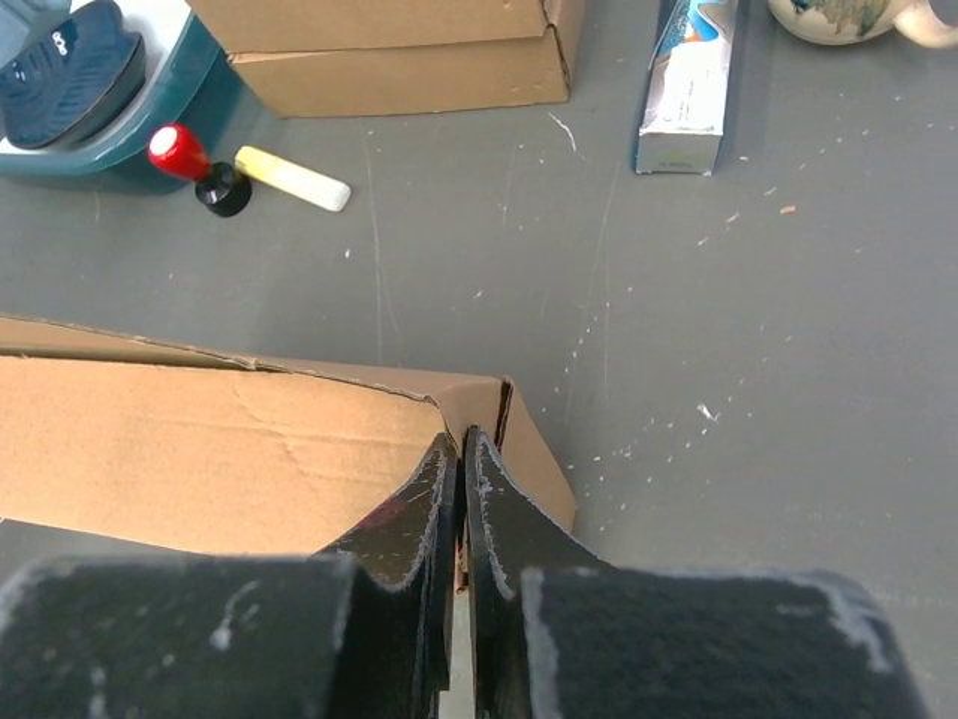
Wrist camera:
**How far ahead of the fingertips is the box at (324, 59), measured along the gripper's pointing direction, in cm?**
36.5 cm along the approach axis.

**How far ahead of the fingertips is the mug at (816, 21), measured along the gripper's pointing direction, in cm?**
28.7 cm along the approach axis.

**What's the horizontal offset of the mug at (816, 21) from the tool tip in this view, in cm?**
My estimate is 20.0 cm to the right.

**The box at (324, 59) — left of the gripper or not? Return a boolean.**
True

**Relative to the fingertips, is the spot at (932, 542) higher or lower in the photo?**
In the photo, the spot at (932, 542) appears lower than the fingertips.

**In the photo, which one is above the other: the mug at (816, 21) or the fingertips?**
In the photo, the mug at (816, 21) is above the fingertips.

